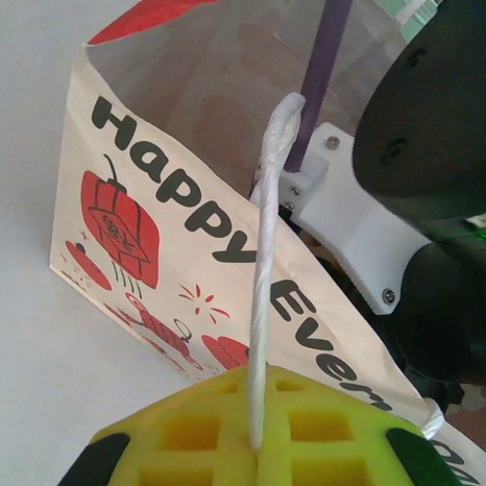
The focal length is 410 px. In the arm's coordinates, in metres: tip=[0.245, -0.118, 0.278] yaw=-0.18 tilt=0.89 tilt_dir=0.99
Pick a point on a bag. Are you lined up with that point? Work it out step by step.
Bag: pixel (156, 225)
Where the gripper would land if lowered straight down: (110, 386)
Gap right in the image ≈ -0.017 m, after correcting for the viewing angle (in raw pixels, the point is right of the landing spot)
Gap up in the image ≈ 0.055 m
Image right, in the arm's axes = (cos(yaw), sin(yaw)) = (cos(-0.18), sin(-0.18)) = (0.984, -0.179)
Image up, in the arm's axes = (-sin(yaw), cos(yaw)) = (0.179, 0.984)
Move = gap right × image right + gap up × image up = -0.017 × (0.984, -0.179) + 0.055 × (0.179, 0.984) = (-0.007, 0.057) m
Target = tip + move = (0.245, -0.118) + (-0.007, 0.057) = (0.238, -0.061) m
Distance to move = √((-0.007)² + 0.057²) = 0.057 m
Lined up (within 0.02 m)? 0.057 ≥ 0.02, so no
